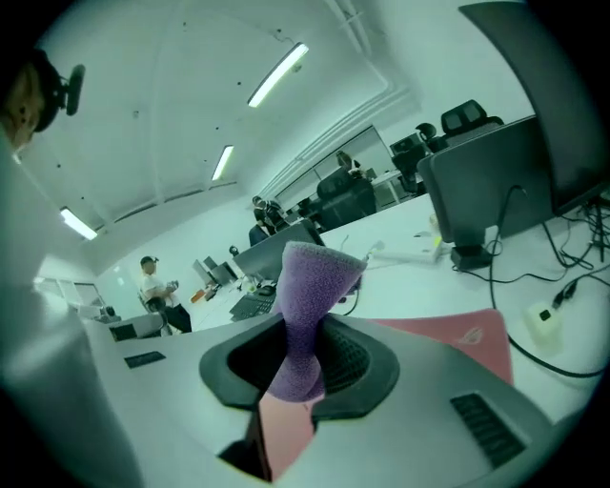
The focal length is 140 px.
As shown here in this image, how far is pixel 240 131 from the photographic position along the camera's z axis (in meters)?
2.719

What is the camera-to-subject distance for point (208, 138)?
2383mm

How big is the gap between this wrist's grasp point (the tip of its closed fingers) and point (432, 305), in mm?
309

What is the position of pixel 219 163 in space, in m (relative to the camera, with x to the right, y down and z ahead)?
(-1.832, -1.718, 2.676)

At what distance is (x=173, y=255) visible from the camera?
2.936 meters

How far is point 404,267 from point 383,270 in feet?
0.220

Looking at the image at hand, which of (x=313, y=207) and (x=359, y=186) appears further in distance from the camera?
(x=313, y=207)

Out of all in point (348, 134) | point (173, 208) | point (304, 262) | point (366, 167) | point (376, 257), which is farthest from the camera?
point (173, 208)

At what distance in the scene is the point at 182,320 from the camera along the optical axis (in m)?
1.053

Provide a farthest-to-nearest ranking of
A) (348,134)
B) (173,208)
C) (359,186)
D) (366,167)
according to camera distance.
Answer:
(173,208)
(366,167)
(348,134)
(359,186)

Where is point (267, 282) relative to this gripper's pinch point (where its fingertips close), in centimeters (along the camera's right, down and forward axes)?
(-21.7, 20.1, 75.8)

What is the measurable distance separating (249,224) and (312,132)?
10.983 ft

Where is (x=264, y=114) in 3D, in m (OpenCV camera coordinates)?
(-0.876, -2.867, 2.574)

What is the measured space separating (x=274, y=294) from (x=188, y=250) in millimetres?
3899

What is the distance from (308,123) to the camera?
8.827 feet

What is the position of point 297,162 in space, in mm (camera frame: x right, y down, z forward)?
(-132, -1898, 3194)

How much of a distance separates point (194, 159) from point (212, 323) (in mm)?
3755

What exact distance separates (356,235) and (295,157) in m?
2.842

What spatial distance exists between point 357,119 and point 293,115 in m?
1.485

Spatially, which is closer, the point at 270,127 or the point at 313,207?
the point at 313,207

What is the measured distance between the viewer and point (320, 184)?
1.179 meters

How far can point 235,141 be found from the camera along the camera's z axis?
9.800 ft

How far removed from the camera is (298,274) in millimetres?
88

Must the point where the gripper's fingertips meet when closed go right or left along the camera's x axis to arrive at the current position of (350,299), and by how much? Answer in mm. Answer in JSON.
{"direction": "right", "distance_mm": 145}

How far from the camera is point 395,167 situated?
2552mm

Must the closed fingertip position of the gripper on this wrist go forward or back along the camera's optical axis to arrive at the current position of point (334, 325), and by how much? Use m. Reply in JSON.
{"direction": "back", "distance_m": 0.029}

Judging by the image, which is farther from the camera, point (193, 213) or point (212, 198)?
point (212, 198)
